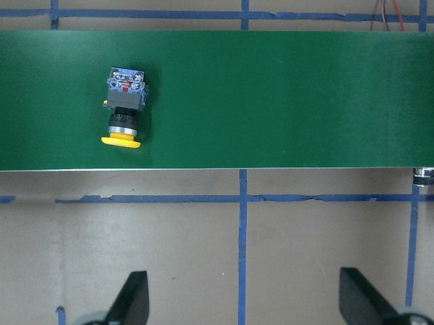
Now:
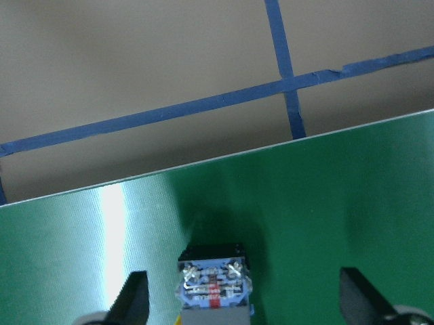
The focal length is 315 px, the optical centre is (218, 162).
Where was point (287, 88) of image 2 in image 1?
[243, 16]
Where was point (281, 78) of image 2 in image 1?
[241, 10]
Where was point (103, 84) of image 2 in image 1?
out of view
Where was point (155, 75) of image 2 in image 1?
out of view
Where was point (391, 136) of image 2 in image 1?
[282, 39]
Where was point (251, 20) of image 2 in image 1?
out of view
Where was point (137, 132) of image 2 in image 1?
[150, 21]
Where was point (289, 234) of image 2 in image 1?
[223, 78]
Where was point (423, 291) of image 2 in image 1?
[281, 120]
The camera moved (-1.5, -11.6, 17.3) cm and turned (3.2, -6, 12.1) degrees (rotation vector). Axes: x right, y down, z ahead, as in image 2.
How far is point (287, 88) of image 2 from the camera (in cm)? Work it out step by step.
Match in image 1: (243, 16)
Lens distortion: small
Corrected for the turn = (243, 16) rotated by (-3.2, 6, -12.1) degrees = (246, 30)
Parallax in y = 30 - 88 = -58 px
Pixels from centre = 30 - 162 = -132 px
Depth = (focal length * move down - pixels from centre * move ahead) / parallax = (315 * (-11.6) - (-132) * 17.3) / (-58) = (-3654 - (-2283.6)) / (-58) = -1370.4 / (-58) = 23.6 cm
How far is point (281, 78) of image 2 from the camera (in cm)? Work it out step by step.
Match in image 1: (241, 10)
Lens distortion: small
Corrected for the turn = (241, 10) rotated by (-3.2, 6, -12.1) degrees = (243, 25)
Parallax in y = 25 - 78 = -53 px
Pixels from centre = 25 - 162 = -137 px
Depth = (focal length * move down - pixels from centre * move ahead) / parallax = (315 * (-11.6) - (-137) * 17.3) / (-53) = (-3654 - (-2370.1)) / (-53) = -1283.9 / (-53) = 24.2 cm
